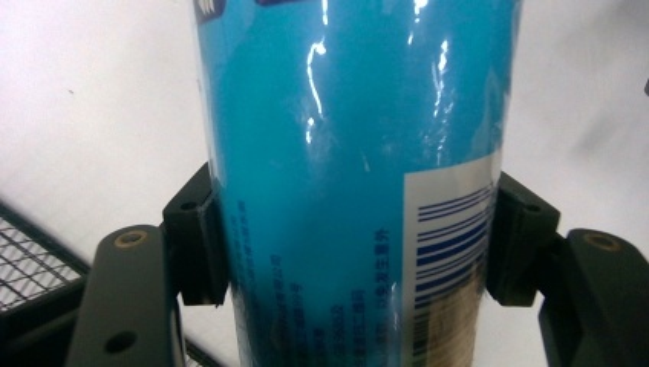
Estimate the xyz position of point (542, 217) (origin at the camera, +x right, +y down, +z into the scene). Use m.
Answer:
(0.050, 0.008, 0.076)

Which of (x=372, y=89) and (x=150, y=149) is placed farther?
(x=150, y=149)

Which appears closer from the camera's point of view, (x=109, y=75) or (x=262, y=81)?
(x=262, y=81)

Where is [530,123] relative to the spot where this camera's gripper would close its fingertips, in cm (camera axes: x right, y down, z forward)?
(12.1, -4.0, 9.8)

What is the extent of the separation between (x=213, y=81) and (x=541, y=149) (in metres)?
0.215

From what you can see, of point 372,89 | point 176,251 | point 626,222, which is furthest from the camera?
point 626,222

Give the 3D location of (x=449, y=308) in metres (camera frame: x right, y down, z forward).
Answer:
(0.027, 0.027, 0.071)

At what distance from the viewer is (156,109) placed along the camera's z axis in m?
0.215

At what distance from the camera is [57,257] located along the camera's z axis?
21.7 centimetres

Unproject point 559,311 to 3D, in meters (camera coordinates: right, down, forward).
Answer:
(0.051, 0.027, 0.071)

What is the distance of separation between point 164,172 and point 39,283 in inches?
4.40

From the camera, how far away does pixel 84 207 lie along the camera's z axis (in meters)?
0.217

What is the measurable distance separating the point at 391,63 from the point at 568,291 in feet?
0.198

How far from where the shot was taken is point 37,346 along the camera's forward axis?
0.206ft

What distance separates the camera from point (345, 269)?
63 millimetres

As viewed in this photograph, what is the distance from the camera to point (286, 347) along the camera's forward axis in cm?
7.2

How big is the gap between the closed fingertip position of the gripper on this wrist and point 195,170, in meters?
0.140

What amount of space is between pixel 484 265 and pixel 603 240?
1.01 inches

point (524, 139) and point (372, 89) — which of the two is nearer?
point (372, 89)

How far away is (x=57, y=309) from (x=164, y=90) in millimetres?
179

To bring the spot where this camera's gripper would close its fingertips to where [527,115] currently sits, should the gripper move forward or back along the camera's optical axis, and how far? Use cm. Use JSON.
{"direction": "forward", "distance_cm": 9.8}

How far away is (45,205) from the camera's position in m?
0.218

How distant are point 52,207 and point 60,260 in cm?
3.6

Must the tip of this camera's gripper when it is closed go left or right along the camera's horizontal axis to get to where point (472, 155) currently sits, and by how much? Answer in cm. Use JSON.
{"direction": "right", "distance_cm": 1.8}

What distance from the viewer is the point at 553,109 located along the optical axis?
20.9 cm

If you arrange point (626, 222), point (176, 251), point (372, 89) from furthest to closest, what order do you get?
point (626, 222)
point (176, 251)
point (372, 89)

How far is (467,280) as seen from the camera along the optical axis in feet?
0.236
